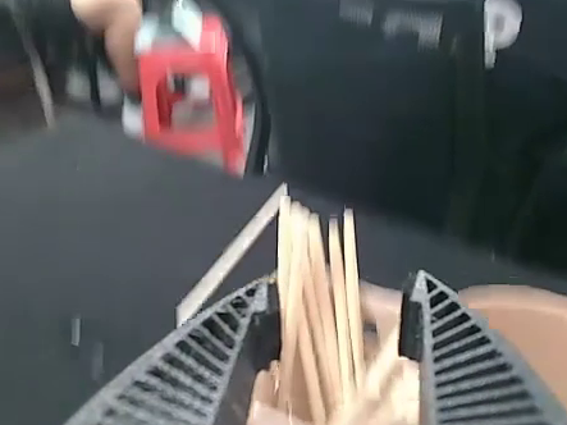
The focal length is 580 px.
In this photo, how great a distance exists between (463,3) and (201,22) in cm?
123.6

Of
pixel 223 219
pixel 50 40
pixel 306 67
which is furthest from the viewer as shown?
pixel 50 40

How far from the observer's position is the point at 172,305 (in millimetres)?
446

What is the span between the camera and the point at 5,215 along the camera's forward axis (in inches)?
21.53

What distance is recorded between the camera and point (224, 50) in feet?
5.22

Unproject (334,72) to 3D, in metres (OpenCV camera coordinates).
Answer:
(0.065, -0.177, 0.725)

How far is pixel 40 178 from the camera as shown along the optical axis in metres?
0.59

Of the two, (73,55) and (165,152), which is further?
(73,55)

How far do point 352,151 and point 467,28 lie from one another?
24.0 centimetres

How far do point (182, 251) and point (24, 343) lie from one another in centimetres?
13.2

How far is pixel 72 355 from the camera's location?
0.42m

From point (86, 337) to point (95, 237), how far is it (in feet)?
0.37

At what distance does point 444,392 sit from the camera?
0.09m

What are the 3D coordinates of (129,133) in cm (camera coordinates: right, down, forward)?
(-16.7, -8.6, 64.2)

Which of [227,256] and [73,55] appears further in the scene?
[73,55]

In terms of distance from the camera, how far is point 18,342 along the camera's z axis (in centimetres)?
42.9

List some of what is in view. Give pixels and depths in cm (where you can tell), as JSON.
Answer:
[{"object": "paper cup", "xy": [563, 365], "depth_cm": 21.1}, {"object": "chopsticks", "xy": [319, 287]}]

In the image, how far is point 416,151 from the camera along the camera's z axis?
0.74 m
